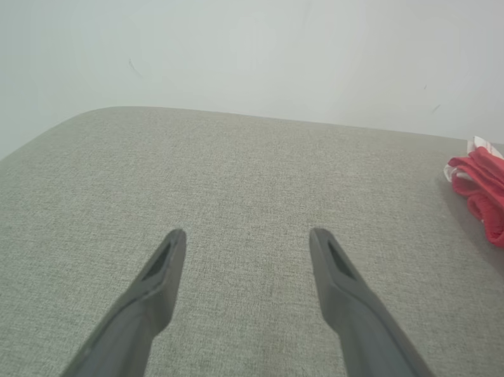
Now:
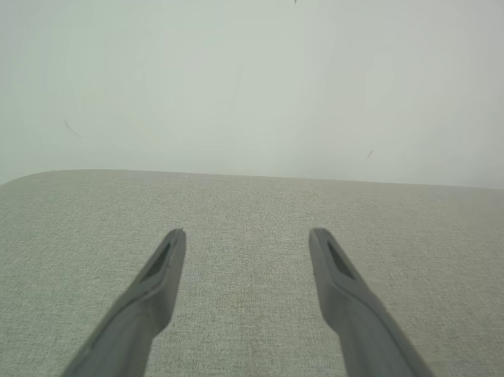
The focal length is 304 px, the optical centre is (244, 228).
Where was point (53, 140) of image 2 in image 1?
[117, 80]
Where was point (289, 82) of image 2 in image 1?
[359, 24]
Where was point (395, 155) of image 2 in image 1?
[465, 112]
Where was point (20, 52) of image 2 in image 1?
out of view
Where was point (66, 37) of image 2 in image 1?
out of view
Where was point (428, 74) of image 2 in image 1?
out of view
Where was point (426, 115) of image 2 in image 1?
out of view
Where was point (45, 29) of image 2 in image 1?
out of view
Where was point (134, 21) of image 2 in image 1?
out of view
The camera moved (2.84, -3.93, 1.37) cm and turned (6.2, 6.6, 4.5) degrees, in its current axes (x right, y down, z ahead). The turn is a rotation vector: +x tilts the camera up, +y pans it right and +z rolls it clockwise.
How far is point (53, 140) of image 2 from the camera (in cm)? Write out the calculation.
Match in image 1: (117, 80)
Lens distortion: too large to triangulate
Depth ≈ 58.5 cm
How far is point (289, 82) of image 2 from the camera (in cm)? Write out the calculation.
Match in image 1: (359, 24)
Lens distortion: too large to triangulate
Depth ≈ 55.3 cm
